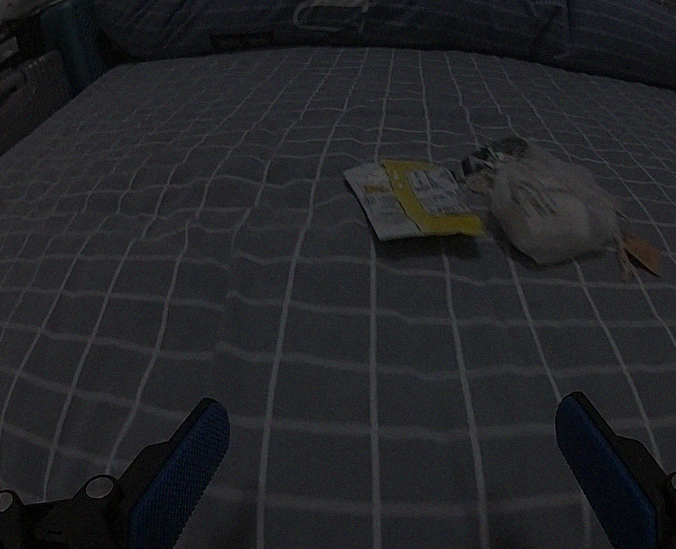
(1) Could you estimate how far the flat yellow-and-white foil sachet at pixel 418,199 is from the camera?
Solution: 29.5 cm.
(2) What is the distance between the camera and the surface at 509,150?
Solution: 29.3 cm.
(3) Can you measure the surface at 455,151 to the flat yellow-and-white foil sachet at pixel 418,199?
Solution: 11.0 cm.
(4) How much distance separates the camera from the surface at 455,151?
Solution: 36.8 cm.
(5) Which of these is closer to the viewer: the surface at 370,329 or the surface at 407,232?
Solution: The surface at 370,329.
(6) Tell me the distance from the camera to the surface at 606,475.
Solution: 6.8 cm.
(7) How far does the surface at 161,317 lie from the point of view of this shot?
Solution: 24.1 cm.
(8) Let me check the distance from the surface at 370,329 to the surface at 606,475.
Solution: 15.8 cm.
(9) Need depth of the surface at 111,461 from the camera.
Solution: 17.5 cm.
